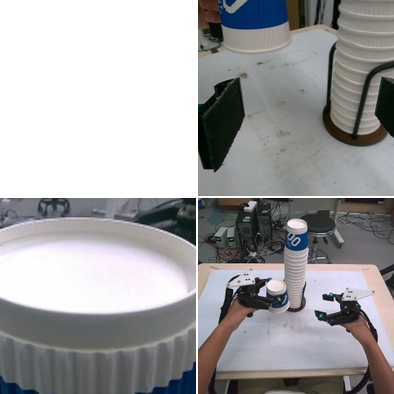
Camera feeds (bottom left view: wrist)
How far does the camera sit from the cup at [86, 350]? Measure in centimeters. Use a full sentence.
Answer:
The camera is separated from the cup at [86, 350] by 6.1 cm.
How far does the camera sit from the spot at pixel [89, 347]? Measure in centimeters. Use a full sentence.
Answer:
The camera is separated from the spot at pixel [89, 347] by 6.1 cm.
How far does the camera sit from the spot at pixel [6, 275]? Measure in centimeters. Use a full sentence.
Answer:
The camera is separated from the spot at pixel [6, 275] by 8.1 cm.
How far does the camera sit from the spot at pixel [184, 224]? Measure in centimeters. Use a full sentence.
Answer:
The camera is separated from the spot at pixel [184, 224] by 27.0 cm.
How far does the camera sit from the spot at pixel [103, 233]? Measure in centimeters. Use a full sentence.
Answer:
The camera is separated from the spot at pixel [103, 233] by 11.6 cm.
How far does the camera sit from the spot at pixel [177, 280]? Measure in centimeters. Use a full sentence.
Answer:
The camera is separated from the spot at pixel [177, 280] by 8.5 cm.
